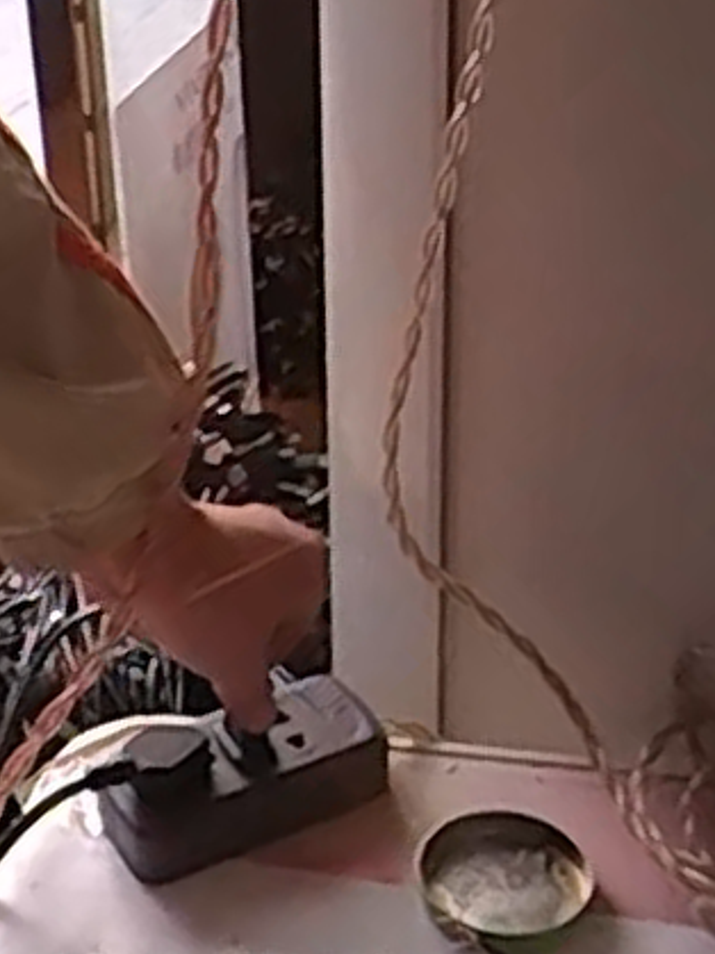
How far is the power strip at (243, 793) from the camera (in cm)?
59.6
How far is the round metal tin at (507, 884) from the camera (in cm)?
56.0
